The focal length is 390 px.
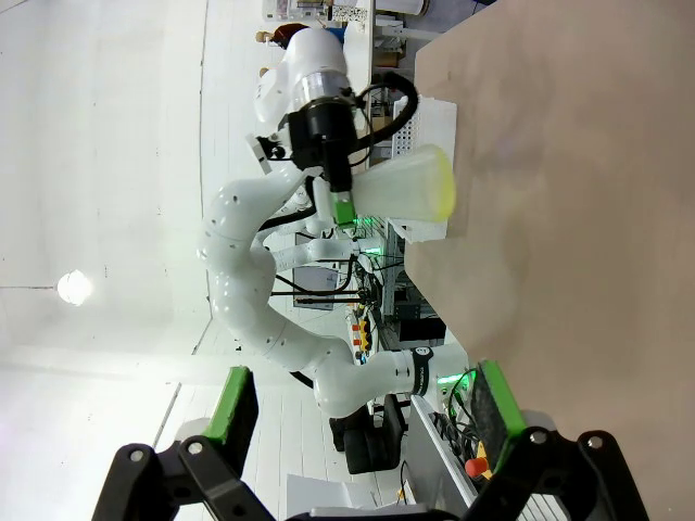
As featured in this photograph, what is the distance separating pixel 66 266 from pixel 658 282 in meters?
5.32

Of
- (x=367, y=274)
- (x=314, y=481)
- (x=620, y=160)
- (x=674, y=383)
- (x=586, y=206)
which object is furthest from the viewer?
(x=367, y=274)

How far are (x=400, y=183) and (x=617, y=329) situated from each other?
0.30 m

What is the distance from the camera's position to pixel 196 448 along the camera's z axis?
89mm

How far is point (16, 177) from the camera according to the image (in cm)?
333.5

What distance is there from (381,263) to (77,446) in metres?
2.84

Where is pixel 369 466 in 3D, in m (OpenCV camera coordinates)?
(0.141, 1.389, 2.510)

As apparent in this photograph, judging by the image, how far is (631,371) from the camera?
28.9cm

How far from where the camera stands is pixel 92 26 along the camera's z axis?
315.0 centimetres

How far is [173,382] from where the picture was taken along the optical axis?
3658 millimetres

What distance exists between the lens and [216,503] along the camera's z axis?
75 mm

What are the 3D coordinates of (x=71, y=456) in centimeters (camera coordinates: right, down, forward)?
(-220.7, 150.1, 229.9)

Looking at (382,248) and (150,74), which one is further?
(150,74)

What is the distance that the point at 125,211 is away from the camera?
13.308 ft

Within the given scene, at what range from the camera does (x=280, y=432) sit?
131.09 inches

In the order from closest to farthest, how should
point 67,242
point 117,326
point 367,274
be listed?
1. point 367,274
2. point 67,242
3. point 117,326

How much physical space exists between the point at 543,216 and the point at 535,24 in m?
0.26

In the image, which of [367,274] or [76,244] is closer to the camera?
[367,274]

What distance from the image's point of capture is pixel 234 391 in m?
0.12

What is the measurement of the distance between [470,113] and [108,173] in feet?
14.60

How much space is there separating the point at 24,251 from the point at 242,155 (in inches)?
118.20

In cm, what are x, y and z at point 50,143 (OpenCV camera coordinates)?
(-346.0, -142.7, 345.7)
